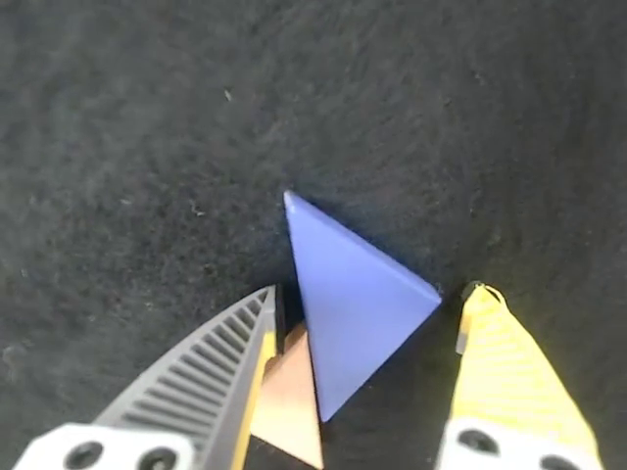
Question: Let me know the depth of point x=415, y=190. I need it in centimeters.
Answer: Maybe 10.3 cm.

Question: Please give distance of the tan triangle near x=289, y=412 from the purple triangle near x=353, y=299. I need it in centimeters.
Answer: Somewhere around 3.6 cm.

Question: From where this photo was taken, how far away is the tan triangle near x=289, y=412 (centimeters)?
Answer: Close to 11.5 cm.

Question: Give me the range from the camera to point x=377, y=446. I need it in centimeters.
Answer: Depth: 13.3 cm.

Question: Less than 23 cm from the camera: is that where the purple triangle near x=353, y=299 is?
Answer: Yes.

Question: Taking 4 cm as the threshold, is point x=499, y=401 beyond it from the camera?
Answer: Yes.

